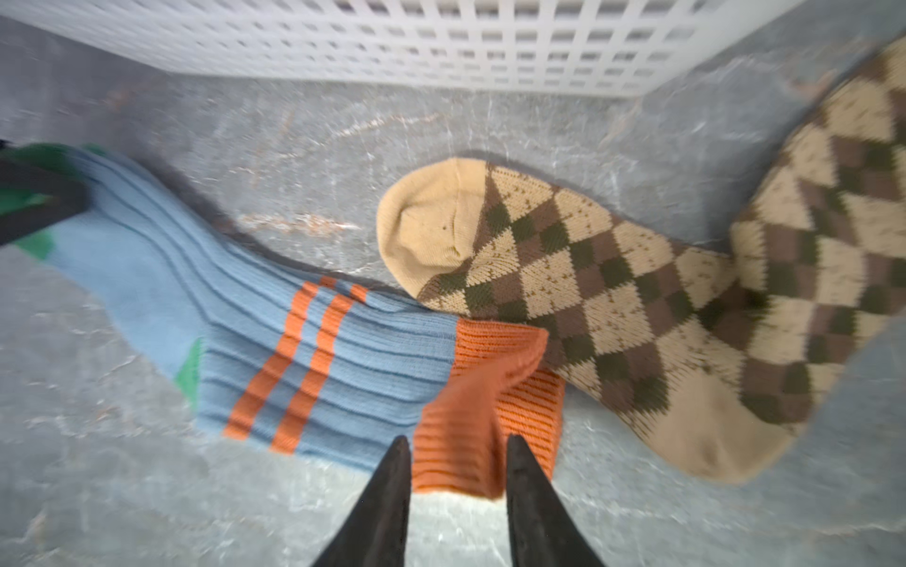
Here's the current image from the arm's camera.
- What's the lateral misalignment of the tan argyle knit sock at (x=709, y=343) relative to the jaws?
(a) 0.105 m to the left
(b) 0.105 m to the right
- (b)
